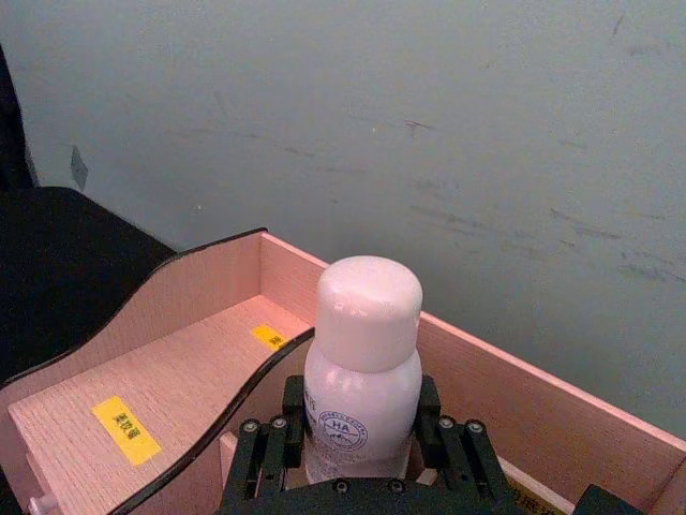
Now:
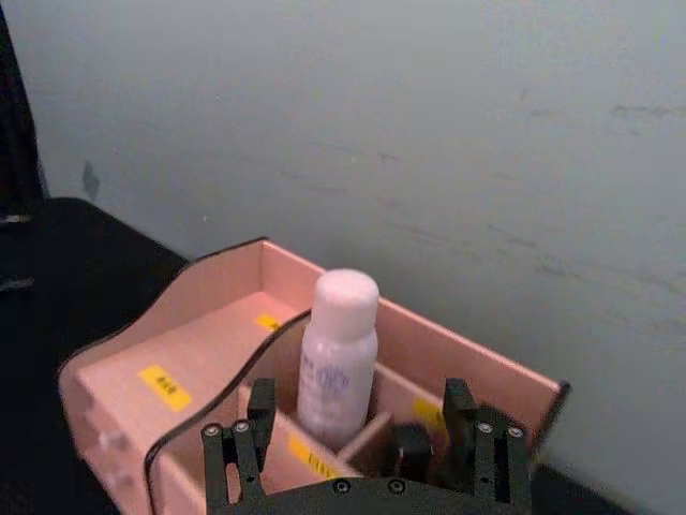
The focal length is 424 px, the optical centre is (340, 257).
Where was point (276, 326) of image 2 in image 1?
[278, 342]
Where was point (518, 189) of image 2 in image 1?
[598, 161]
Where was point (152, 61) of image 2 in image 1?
[136, 24]
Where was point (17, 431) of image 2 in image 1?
out of view
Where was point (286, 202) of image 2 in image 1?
[291, 186]
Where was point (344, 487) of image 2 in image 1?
on the gripper
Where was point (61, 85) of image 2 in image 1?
[43, 60]
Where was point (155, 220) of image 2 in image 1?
[147, 210]
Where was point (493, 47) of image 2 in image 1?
out of view
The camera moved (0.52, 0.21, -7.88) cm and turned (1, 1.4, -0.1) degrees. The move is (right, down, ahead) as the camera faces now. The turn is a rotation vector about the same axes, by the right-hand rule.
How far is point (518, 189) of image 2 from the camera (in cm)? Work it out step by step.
In image 1: (598, 161)
Lens distortion: small
Without the rotation = (598, 161) rotated by (-1, -1.4, 0.1) degrees = (583, 170)
Parallax in x = 583 − 518 = 65 px
Pixels from centre = 583 − 340 = 243 px
Depth = (focal length × move right − pixels from centre × move ahead) ÷ parallax = (424 × 0.52 − 243 × (-7.88)) ÷ 65 = (220.48 − (-1914.84)) ÷ 65 = 2135.32 ÷ 65 = 32.9 cm
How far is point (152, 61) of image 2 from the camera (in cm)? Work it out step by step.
In image 1: (136, 24)
Lens distortion: small
Without the rotation = (136, 24) rotated by (-1, -1.4, 0.1) degrees = (125, 30)
Parallax in y = 30 − 61 = -31 px
Pixels from centre = 30 − 257 = -227 px
Depth = (focal length × move down − pixels from centre × move ahead) ÷ parallax = (424 × 0.21 − (-227) × (-7.88)) ÷ (-31) = (89.04 − 1788.76) ÷ (-31) = -1699.72 ÷ (-31) = 54.8 cm
